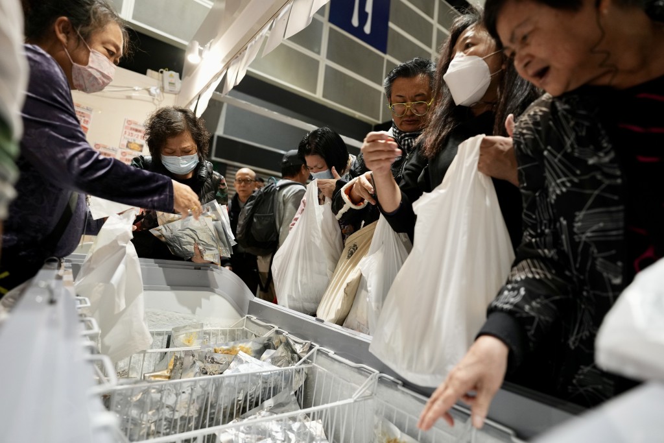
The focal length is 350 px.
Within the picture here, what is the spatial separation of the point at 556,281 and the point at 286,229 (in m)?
1.90

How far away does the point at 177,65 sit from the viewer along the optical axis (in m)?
4.25

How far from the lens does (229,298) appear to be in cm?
169

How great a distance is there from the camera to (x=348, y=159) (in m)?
2.13

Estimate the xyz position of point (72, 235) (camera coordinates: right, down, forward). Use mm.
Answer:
(-746, 41, 1012)

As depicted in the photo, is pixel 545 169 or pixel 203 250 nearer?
pixel 545 169

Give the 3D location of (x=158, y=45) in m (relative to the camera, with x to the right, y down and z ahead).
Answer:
(-2.02, -2.05, 4.08)

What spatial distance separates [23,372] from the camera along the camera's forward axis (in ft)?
1.08

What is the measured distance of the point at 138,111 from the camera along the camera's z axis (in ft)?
12.7

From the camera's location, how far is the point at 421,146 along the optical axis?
1150 millimetres

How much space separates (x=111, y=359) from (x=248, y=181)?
2.60m

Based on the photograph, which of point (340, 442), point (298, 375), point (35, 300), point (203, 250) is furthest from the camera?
point (203, 250)

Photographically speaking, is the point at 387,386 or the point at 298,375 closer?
the point at 387,386

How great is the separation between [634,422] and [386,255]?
0.89 metres

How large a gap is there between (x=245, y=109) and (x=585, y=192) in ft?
13.8

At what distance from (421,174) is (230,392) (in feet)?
2.77

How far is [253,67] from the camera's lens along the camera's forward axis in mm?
4320

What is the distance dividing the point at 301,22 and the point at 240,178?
2.08m

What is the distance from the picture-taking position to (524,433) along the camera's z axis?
60cm

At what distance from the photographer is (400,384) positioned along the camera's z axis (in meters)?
0.84

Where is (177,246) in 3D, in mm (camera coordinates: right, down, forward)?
(-816, 134, 1860)

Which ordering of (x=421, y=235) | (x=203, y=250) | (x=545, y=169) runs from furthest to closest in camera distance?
(x=203, y=250) > (x=421, y=235) > (x=545, y=169)

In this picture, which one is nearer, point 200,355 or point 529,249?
point 529,249
